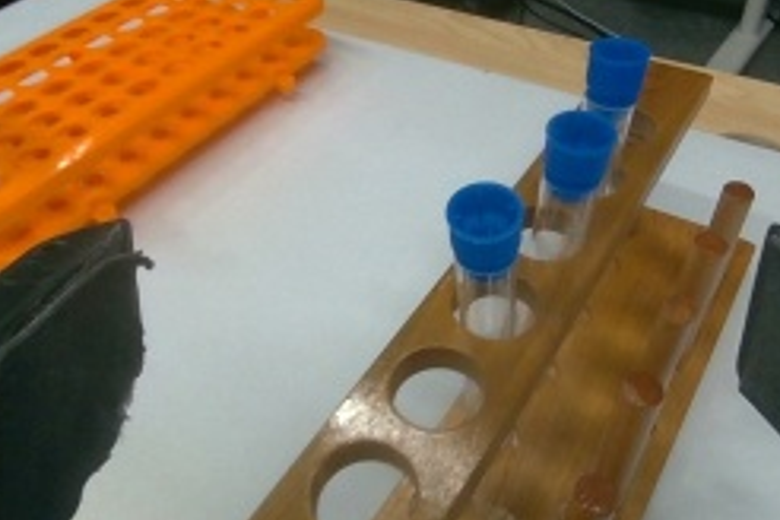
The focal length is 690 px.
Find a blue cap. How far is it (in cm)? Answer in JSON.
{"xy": [486, 210], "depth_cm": 15.0}
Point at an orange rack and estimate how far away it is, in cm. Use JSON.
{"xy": [96, 103], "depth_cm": 34.5}
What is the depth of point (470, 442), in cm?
15.0
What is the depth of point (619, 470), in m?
0.186
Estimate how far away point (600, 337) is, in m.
0.252
